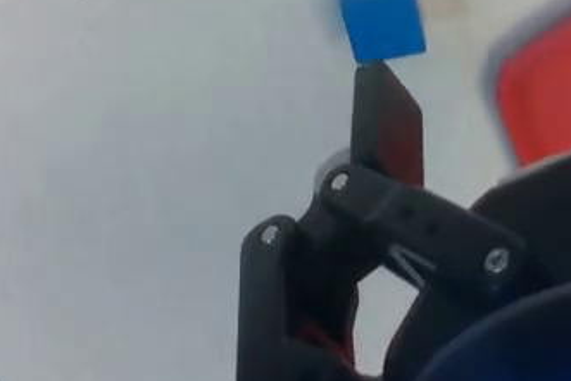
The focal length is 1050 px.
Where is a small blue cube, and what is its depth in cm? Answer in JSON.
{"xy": [380, 6], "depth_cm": 39.4}
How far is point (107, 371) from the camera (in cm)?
56.1
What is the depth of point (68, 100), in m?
0.46
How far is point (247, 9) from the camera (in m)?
0.43
